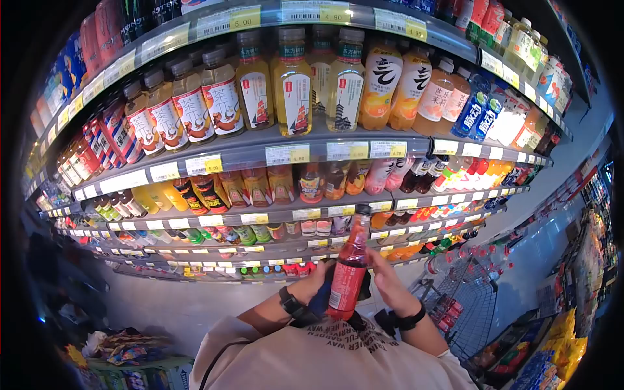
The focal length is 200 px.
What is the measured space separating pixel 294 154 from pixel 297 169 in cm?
18.2

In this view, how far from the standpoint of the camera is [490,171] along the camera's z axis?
0.59 metres

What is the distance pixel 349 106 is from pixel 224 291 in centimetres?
154.3

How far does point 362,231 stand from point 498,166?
0.71 m

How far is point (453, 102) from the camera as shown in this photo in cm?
33.5

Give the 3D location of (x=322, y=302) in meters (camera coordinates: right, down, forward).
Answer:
(0.001, 0.205, 0.359)

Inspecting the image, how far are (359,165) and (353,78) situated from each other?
260 millimetres

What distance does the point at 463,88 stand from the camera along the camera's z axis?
0.31 metres

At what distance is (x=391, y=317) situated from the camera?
37.7 cm

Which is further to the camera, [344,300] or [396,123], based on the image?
[396,123]

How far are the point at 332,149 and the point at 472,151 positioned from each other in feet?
1.32

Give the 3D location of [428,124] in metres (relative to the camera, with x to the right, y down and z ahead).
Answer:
(0.252, -0.178, 0.400)

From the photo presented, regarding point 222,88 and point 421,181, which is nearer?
point 222,88

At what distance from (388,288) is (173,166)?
1.586 ft

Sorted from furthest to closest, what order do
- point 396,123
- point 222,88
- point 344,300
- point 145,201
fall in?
point 145,201 → point 396,123 → point 344,300 → point 222,88

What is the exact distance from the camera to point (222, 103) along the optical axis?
0.969ft

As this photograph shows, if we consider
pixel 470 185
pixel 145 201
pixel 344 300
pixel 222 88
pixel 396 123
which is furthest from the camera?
pixel 470 185

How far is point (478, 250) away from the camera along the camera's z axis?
4.359 ft

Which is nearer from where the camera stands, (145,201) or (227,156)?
(227,156)

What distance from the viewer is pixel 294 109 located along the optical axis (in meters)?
0.31

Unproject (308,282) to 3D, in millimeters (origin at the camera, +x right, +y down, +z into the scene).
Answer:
(-26, 159, 361)

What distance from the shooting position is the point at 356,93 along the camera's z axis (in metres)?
0.31

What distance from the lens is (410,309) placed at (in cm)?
31.7
